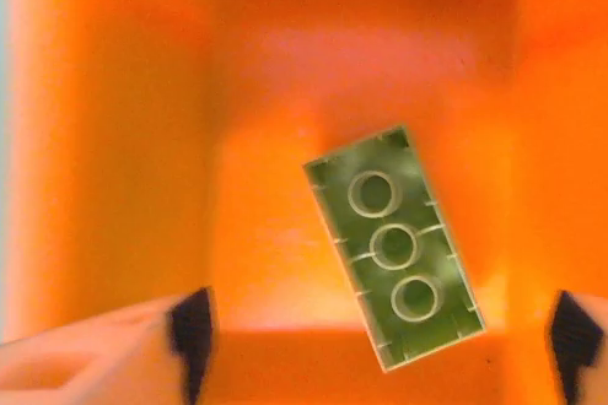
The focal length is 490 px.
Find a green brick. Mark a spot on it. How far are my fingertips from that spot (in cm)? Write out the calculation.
Where the fingertips would meet: pixel (380, 317), depth ≈ 9.3 cm
Green brick: pixel (381, 210), depth ≈ 13.0 cm
Forward = object depth - fingertip depth = 13.0 - 9.3 = 3.7 cm
Right of the fingertips ≈ 0.0 cm
Down from the fingertips ≈ -1.5 cm
Distance = √(forward² + right² + down²) = √(3.7² + 0.0² + (-1.5)²) = 4.0 cm
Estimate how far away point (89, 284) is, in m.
0.108
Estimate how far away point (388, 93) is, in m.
0.159
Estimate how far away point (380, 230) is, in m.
0.130
